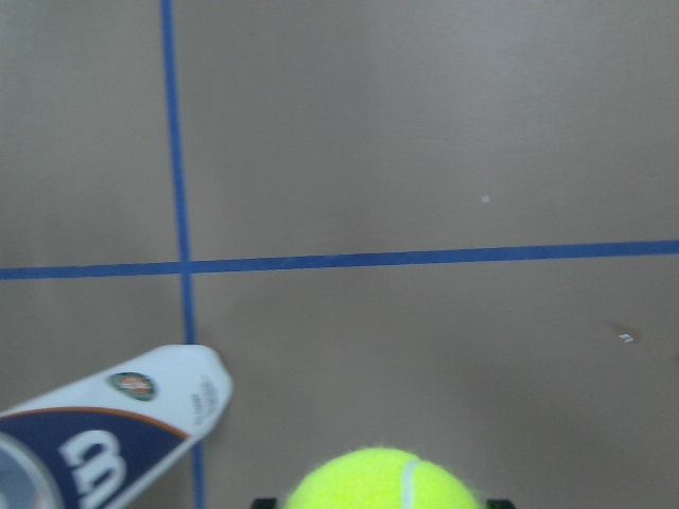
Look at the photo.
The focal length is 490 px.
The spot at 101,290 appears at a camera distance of 460 millimeters.
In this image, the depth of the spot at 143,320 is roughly 452 millimeters.
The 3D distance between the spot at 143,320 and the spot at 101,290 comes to 52 millimeters.
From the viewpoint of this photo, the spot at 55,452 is 247 millimeters away.
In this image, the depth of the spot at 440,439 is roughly 395 millimeters.
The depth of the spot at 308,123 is 409 millimeters.
